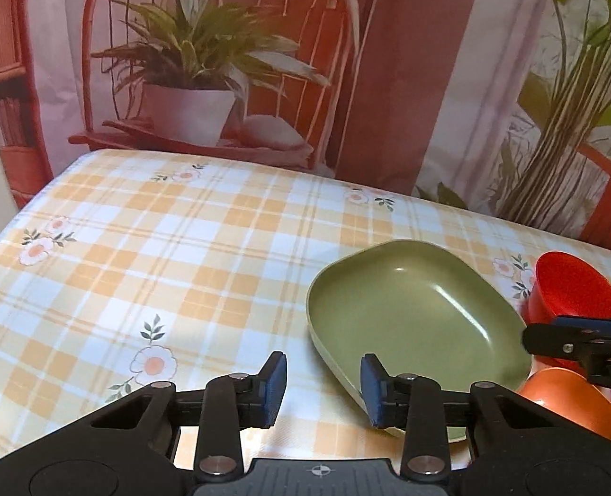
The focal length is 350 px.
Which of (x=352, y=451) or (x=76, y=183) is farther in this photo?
(x=76, y=183)

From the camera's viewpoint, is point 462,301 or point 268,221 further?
point 268,221

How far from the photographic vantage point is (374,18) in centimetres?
31.9

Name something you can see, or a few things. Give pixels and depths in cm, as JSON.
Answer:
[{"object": "green plate", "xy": [414, 316], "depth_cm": 23.3}, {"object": "table", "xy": [139, 264], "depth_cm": 24.9}, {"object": "orange plate", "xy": [574, 407], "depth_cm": 17.5}, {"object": "red bowl", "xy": [570, 288], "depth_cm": 25.3}, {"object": "printed backdrop", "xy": [376, 75], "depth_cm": 36.5}]

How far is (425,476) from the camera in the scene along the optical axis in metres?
0.052

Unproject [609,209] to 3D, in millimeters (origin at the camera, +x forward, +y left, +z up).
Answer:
(375, -442, 66)

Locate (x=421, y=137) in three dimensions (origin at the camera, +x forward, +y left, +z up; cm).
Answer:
(40.5, -14.0, 13.7)

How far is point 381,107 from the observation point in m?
0.392

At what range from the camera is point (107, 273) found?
0.238m

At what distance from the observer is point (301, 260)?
27.1 cm

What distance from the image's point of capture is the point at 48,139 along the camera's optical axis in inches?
19.66

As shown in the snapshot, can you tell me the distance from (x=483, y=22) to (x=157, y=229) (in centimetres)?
38.8

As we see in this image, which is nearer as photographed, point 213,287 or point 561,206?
point 213,287

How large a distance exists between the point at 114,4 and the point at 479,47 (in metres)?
0.456

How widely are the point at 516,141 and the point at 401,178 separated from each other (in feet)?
0.528

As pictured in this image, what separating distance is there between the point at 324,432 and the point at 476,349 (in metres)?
0.120

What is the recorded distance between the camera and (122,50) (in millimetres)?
384

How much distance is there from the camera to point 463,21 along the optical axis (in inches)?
11.65
